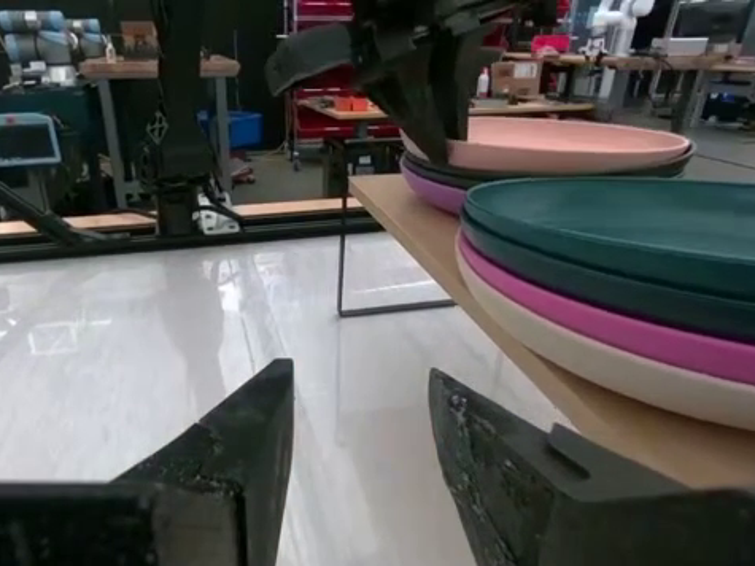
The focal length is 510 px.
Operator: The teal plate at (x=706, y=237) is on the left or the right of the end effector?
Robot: right
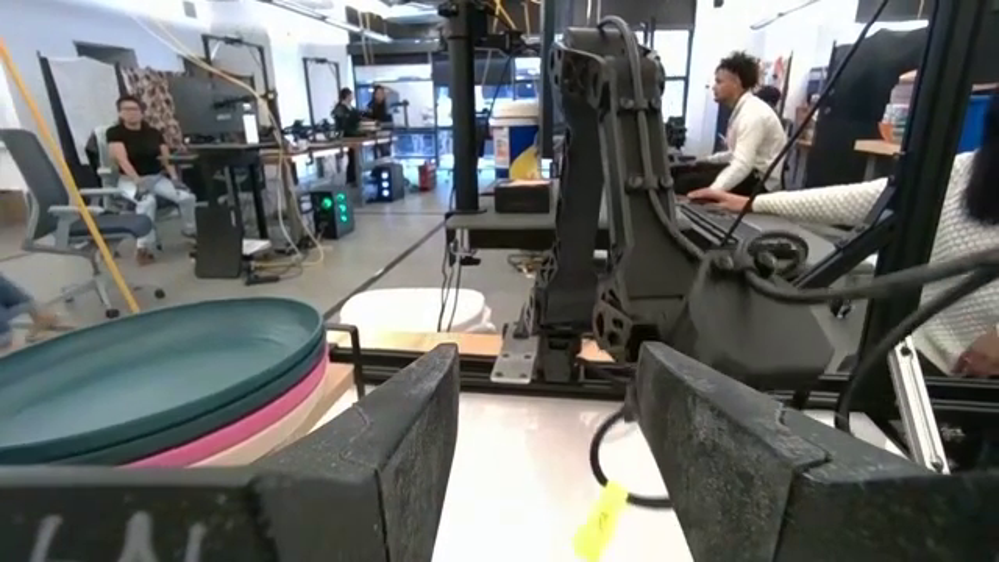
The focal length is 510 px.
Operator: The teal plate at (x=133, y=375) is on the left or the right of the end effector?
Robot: left
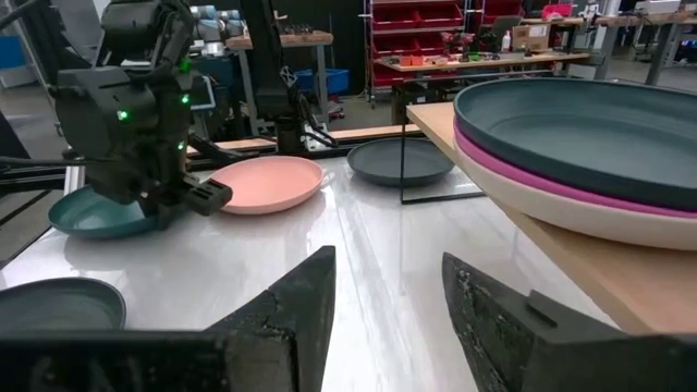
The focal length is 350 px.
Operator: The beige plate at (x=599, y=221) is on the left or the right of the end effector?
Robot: right
